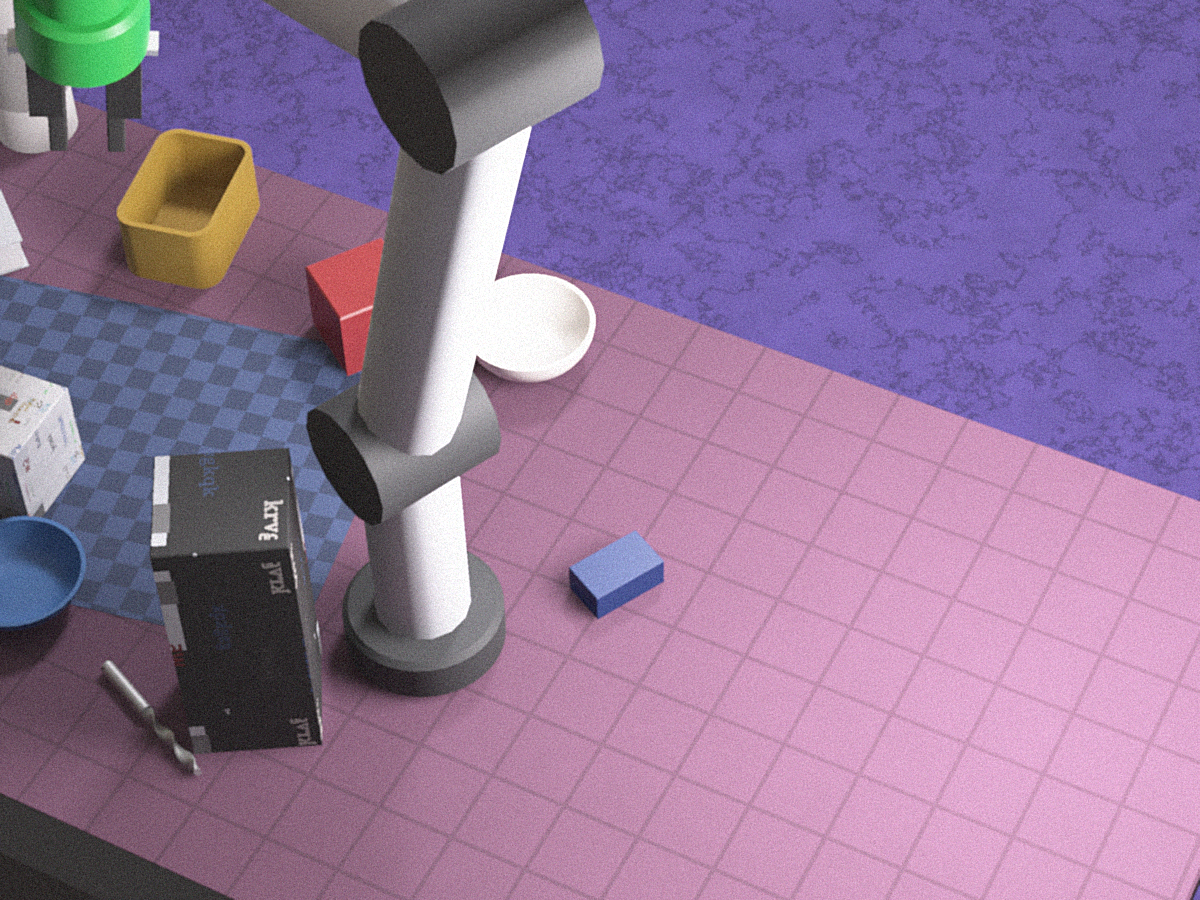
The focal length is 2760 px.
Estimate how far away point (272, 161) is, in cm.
332.3
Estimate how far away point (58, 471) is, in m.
1.816
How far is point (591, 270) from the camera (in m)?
3.193
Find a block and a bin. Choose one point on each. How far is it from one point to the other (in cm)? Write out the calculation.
Block: at (616, 574), depth ≈ 174.6 cm
Bin: at (189, 208), depth ≈ 199.7 cm
Difference in the image plane ≈ 39.8 cm
Depth difference = 199.7 - 174.6 = 25.1 cm
Distance = √(difference in the image plane² + depth difference²) = √(39.8² + 25.1²) = 47.1 cm
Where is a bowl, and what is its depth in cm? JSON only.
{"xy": [534, 328], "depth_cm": 191.1}
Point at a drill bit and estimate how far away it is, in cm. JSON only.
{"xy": [148, 715], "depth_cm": 170.2}
